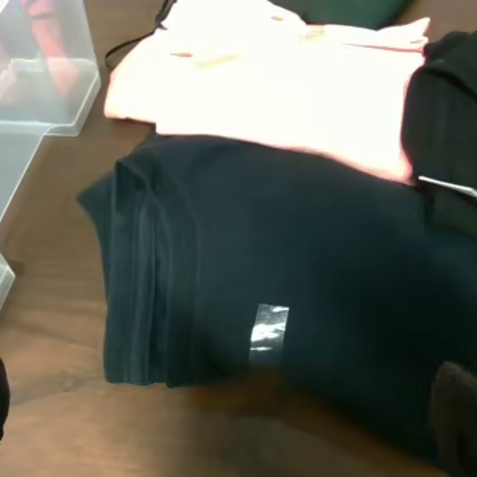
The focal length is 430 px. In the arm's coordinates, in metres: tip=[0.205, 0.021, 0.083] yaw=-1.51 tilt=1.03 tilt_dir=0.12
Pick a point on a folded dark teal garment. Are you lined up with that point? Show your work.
Folded dark teal garment: at (302, 305)
Where the gripper would land if lowered vertically: (241, 454)
Error right in the picture ≈ 0.027 m
Error up in the picture ≈ 0.047 m
Picture right, in the arm's axes = (cos(yaw), sin(yaw)) = (cos(-1.51), sin(-1.51)) = (0.061, -0.998)
Picture up, in the arm's axes = (-sin(yaw), cos(yaw)) = (0.998, 0.061)
Move = error right × picture right + error up × picture up = 0.027 × (0.061, -0.998) + 0.047 × (0.998, 0.061) = (0.049, -0.024) m
Target = tip + move = (0.205, 0.021) + (0.049, -0.024) = (0.254, -0.003) m
Distance to move = √(0.049² + (-0.024)²) = 0.055 m
Lined up (within 0.02 m)? 0.055 ≥ 0.02, so no
